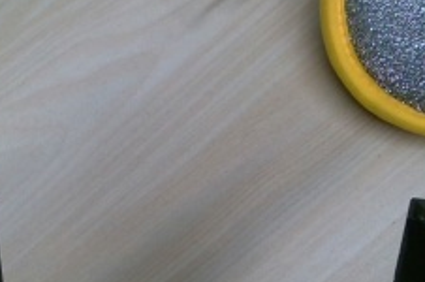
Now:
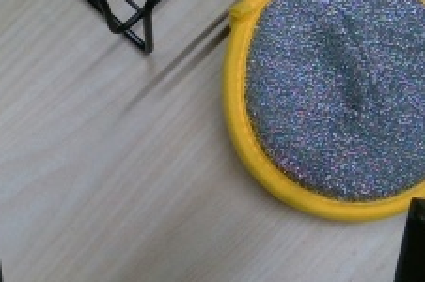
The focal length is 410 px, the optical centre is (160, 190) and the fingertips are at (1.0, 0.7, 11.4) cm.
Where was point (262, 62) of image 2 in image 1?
out of view
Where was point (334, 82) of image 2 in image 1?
out of view
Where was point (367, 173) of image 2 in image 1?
out of view
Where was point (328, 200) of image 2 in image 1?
[416, 110]
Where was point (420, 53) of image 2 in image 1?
out of view
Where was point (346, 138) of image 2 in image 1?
out of view
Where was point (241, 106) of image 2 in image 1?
[340, 4]
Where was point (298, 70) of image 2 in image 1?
out of view
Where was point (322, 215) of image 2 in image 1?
[406, 127]
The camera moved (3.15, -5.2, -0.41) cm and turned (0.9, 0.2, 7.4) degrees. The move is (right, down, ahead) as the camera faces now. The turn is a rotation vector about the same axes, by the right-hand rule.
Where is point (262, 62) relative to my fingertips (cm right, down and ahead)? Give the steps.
In image 1: out of view, so can't triangulate
Depth ≈ 18.6 cm
Right of the camera = (x − centre x) × depth ÷ focal length = (262 − 160) × 18.6 ÷ 410 = 4.6 cm
Down from the camera = (y − centre y) × depth ÷ focal length = (62 − 190) × 18.6 ÷ 410 = -5.8 cm
Offset = (right, down, depth) − fingertips = (4.6, -5.8, 18.6) − (1.0, 0.7, 11.4) = (3.6, -6.5, 7.2) cm
Between the fingers? no
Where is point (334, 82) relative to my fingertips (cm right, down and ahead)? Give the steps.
In image 1: out of view, so can't triangulate
Depth ≈ 18.3 cm
Right of the camera ≈ 7.9 cm
Down from the camera ≈ -4.9 cm
Offset = (right, down, depth) − fingertips = (7.9, -4.9, 18.3) − (1.0, 0.7, 11.4) = (6.9, -5.6, 6.9) cm
Between the fingers? no
